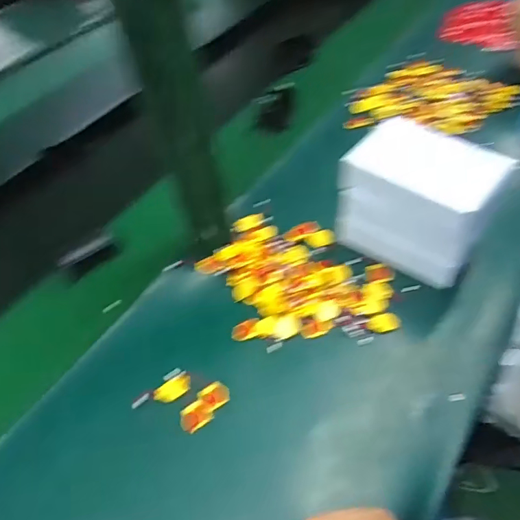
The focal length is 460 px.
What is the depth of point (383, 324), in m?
0.479
